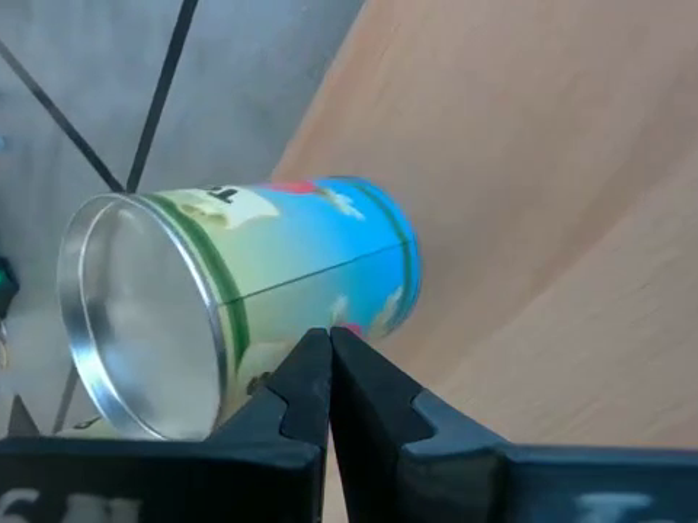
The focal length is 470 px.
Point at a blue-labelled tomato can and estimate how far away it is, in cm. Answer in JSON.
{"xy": [205, 270], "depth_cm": 9.9}
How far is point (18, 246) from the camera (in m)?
2.699
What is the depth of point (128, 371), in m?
0.128
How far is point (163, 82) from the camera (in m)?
1.690
